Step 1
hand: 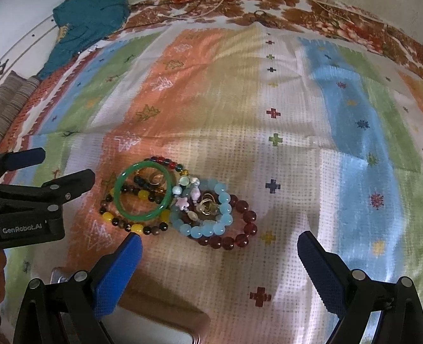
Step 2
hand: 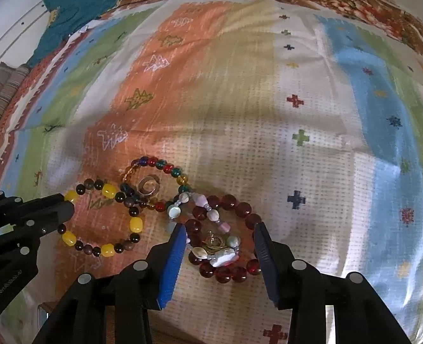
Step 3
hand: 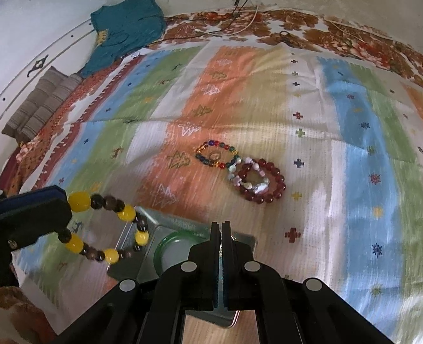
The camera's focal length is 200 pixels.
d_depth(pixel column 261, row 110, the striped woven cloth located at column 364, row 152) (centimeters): 8.8
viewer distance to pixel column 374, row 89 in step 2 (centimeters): 18.9
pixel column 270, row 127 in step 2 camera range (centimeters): 16.6
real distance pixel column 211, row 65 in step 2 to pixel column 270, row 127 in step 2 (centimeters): 12.7
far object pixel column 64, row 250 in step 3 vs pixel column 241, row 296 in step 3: pixel column 64, row 250 in step 3
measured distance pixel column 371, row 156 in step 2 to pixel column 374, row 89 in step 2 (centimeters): 13.7
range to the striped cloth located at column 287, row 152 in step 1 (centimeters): 21.3
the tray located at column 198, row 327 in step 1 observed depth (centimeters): 10.3
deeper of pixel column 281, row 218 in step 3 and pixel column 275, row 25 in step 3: pixel column 275, row 25 in step 3
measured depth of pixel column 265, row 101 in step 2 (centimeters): 19.2
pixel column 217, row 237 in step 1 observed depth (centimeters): 18.1
